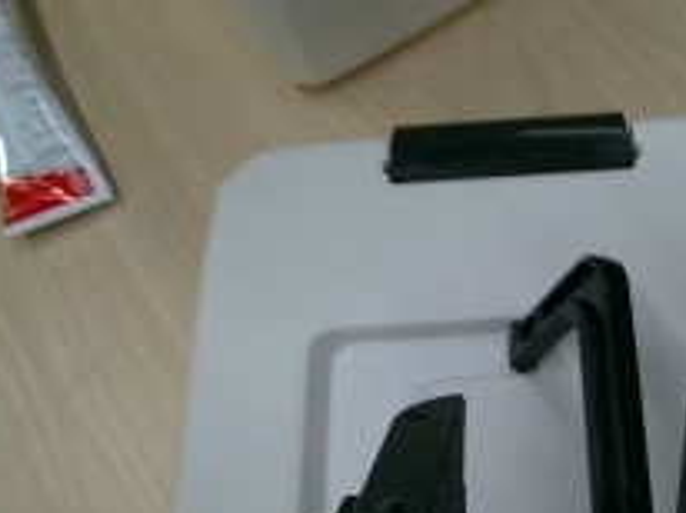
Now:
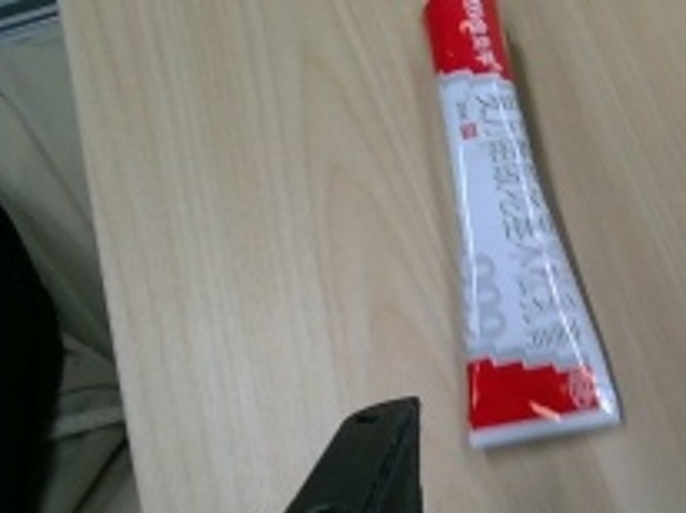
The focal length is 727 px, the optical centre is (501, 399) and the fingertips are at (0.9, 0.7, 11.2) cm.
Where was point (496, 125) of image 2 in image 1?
out of view
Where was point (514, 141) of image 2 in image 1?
[2, 35]
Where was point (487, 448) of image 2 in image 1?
[23, 236]
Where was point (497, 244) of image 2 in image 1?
[0, 104]
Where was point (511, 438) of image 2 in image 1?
[34, 225]
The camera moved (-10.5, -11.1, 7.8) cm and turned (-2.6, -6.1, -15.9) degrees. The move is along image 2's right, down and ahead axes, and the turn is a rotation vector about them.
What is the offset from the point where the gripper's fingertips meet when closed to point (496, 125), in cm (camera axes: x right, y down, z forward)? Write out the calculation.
Match in image 1: out of view, so can't triangulate
Depth by eye ≈ 17.6 cm
Right of the camera = (x - centre x) · depth / focal length = (496 - 501) · 17.6 / 727 = -0.1 cm
Down from the camera = (y - centre y) · depth / focal length = (125 - 399) · 17.6 / 727 = -6.6 cm
Offset = (right, down, depth) - fingertips = (-0.1, -6.6, 17.6) - (0.9, 0.7, 11.2) = (-1.0, -7.3, 6.4) cm
Between the fingers? no
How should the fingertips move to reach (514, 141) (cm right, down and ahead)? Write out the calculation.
Match in image 1: (2, 35)
Lens distortion: small
Corrected for the turn = (2, 35) rotated by (2.6, 6.1, 15.9) degrees = (212, -95)
Shift in x = 212 - 514 = -302 px
Pixels from centre = 212 - 501 = -289 px
Depth = (focal length · move right - pixels from centre · move ahead) / shift = (727 · (-10.5) - (-289) · 7.8) / (-302) = (-7633.5 - (-2254.2)) / (-302) = -5379.3 / (-302) = 17.8 cm
Right of the camera = (x - centre x) · depth / focal length = (514 - 501) · 17.8 / 727 = 0.3 cm
Down from the camera = (y - centre y) · depth / focal length = (141 - 399) · 17.8 / 727 = -6.3 cm
Offset = (right, down, depth) - fingertips = (0.3, -6.3, 17.8) - (0.9, 0.7, 11.2) = (-0.6, -7.0, 6.6) cm
Between the fingers? no
